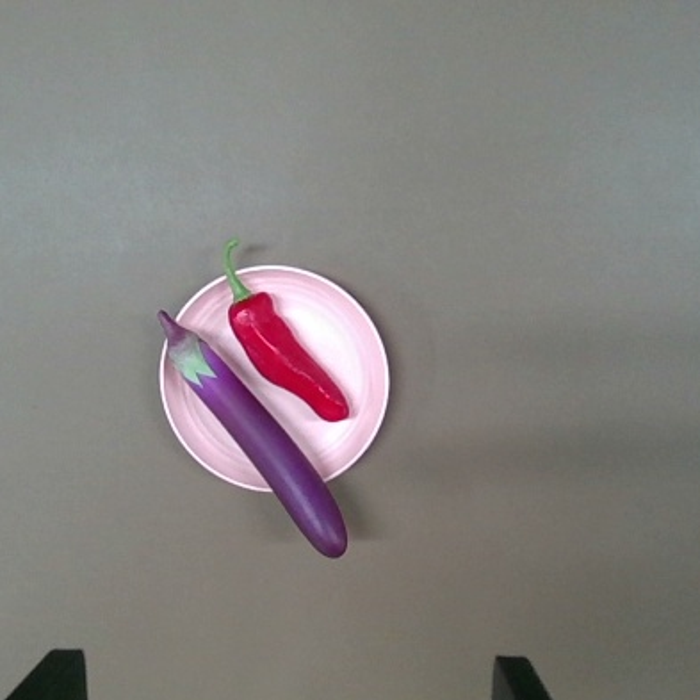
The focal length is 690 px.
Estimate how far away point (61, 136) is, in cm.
57.3
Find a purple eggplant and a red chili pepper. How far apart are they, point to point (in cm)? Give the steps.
Purple eggplant: at (269, 449), depth ≈ 57.9 cm
Red chili pepper: at (269, 346), depth ≈ 57.1 cm
Offset across the image ≈ 8.5 cm
Depth offset = 57.9 - 57.1 = 0.8 cm
Straight-line distance = sqrt(offset across the image^2 + depth offset^2) = sqrt(8.5^2 + 0.8^2) = 8.5 cm
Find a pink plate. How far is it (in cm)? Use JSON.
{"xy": [321, 312], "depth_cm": 59.6}
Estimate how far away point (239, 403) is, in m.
0.574
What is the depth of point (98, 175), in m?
0.580
